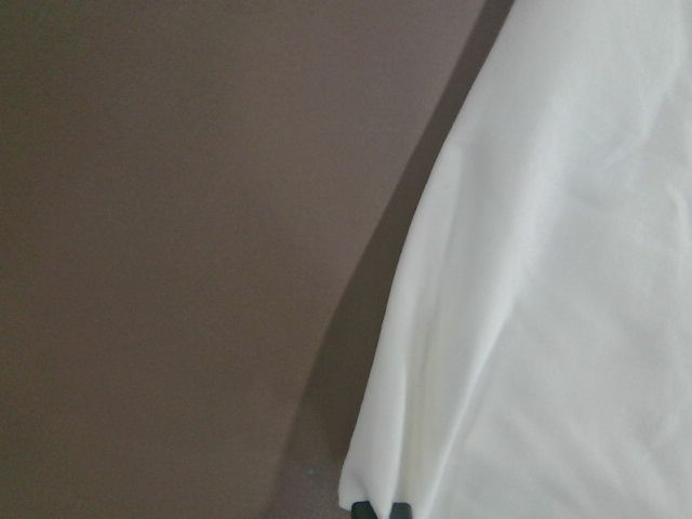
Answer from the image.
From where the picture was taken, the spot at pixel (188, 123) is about 17.4 cm away.
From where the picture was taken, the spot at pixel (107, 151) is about 17.1 cm away.
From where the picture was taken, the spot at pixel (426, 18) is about 18.5 cm away.
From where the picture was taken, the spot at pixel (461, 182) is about 18.3 cm away.
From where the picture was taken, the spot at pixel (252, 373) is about 17.6 cm away.
